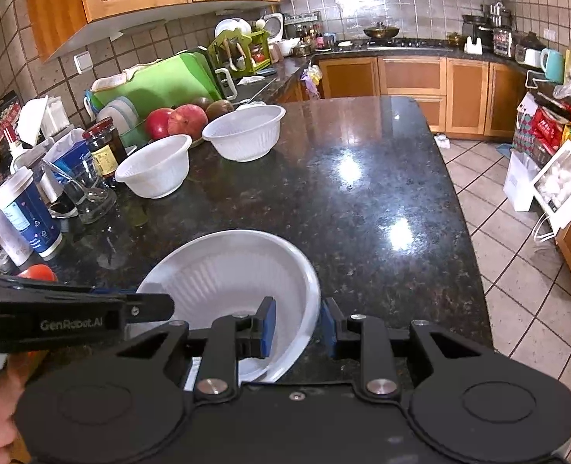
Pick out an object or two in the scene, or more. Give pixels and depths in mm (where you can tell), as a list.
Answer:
- blue paper cup [26, 215]
- tiled floor [524, 250]: 1261 mm

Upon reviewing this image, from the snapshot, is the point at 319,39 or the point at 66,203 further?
the point at 319,39

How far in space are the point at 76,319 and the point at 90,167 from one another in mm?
440

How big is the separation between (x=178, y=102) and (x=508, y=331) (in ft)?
5.152

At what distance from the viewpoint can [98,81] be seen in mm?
651

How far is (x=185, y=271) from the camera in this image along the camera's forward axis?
0.199m

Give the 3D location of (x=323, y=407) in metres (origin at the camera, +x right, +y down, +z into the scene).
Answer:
(0.007, 0.035, 0.050)

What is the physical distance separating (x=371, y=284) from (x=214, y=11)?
2173 mm

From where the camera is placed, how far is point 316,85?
6.569ft

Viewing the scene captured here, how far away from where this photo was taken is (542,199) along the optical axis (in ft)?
3.129

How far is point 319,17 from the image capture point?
2250 millimetres

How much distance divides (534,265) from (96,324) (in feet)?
6.006

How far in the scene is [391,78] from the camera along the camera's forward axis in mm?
2069

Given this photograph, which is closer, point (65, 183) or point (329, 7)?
point (65, 183)

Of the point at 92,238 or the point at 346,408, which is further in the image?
the point at 92,238

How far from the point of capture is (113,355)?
63 millimetres

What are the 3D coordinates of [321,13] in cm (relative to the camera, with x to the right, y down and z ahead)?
(32.8, -217.9, 225.6)

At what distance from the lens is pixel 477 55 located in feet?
5.445
